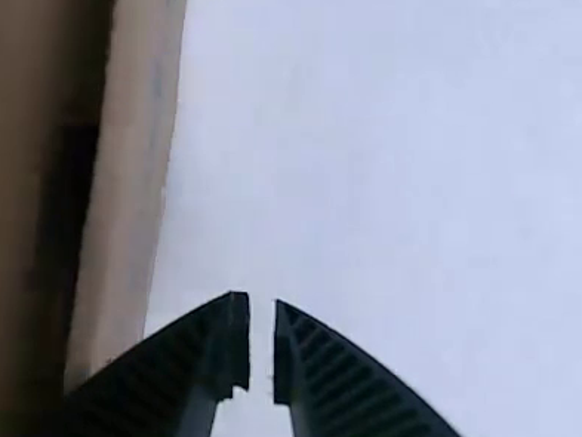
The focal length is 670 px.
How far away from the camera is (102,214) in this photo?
0.416ft

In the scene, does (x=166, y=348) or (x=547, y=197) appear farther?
(x=547, y=197)

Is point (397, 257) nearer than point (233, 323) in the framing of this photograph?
No

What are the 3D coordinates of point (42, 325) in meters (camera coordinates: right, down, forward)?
(-0.063, 0.027, 0.170)

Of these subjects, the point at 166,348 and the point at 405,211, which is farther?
the point at 405,211

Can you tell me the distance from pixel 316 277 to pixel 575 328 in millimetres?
68

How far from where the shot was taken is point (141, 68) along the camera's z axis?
0.430 feet

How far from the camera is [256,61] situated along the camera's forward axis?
0.589ft

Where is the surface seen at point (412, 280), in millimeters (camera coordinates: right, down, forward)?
(32, 16, 175)

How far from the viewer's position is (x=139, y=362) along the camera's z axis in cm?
11.2

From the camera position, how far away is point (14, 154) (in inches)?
6.84

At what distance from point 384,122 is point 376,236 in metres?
0.03

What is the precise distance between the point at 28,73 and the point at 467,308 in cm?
13.0

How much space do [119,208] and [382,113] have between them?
80 millimetres

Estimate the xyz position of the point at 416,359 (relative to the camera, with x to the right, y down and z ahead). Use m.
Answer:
(0.033, 0.037, 0.173)

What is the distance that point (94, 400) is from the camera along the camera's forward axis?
0.10 meters

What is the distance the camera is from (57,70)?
17.5cm

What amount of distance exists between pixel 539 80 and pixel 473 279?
55mm

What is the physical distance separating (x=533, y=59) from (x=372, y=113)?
0.147ft

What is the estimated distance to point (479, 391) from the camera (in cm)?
17.3

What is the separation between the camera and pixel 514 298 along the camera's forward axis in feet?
0.57
